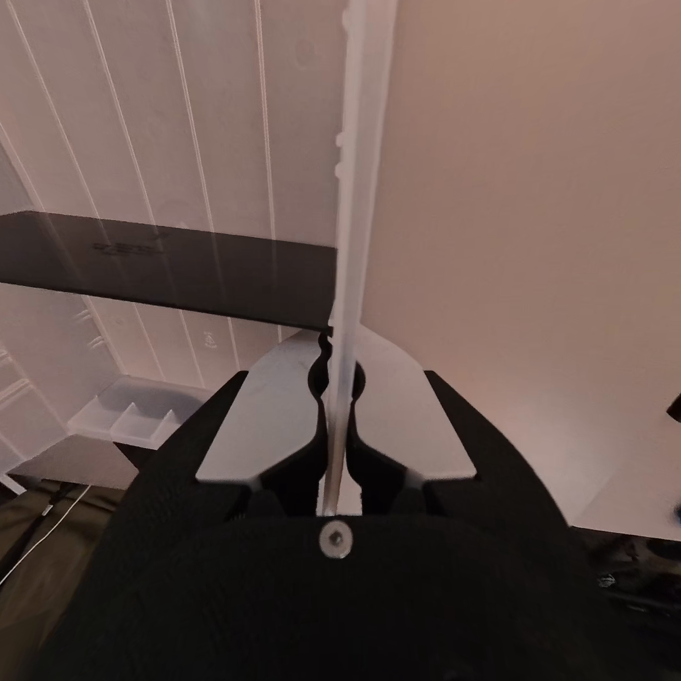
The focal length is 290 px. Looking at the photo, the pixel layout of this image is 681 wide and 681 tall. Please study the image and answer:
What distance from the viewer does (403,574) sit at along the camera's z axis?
0.151 ft

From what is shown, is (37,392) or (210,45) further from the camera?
(37,392)

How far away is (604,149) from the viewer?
11.1cm

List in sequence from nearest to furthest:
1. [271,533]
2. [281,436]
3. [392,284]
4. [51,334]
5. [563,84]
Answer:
[271,533] < [281,436] < [563,84] < [392,284] < [51,334]

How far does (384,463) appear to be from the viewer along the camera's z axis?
0.220 ft

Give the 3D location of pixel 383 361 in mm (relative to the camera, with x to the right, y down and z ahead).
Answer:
(15, 7, 100)

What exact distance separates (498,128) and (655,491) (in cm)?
34.1

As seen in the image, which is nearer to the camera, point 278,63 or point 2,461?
point 278,63

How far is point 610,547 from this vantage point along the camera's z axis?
4.531ft

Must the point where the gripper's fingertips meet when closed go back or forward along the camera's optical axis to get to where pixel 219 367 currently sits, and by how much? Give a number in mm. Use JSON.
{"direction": "forward", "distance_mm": 71}

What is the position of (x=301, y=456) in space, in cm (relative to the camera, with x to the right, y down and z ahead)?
(-0.9, 2.8, 6.9)

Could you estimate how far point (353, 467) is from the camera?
75 millimetres

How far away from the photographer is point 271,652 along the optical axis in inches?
1.53

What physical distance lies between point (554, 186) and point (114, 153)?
0.669 feet

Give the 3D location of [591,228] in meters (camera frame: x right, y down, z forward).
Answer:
(0.111, -0.050, 0.126)

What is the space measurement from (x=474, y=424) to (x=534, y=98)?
0.121 meters

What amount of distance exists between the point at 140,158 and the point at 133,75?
3.2 centimetres

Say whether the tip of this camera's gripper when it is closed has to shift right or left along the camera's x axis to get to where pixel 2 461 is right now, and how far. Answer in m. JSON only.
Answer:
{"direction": "left", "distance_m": 0.202}

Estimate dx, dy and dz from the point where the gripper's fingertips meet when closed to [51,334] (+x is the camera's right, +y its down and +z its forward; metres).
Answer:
(-0.184, 0.003, 0.039)

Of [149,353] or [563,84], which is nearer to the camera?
[563,84]

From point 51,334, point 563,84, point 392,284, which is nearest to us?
point 563,84

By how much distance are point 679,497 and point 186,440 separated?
1.320ft

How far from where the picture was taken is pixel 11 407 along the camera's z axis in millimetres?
173

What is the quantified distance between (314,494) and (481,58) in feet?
0.601

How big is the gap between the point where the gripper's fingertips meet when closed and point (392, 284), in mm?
40

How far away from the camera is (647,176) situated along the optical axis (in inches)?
4.46

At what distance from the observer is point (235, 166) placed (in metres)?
0.135
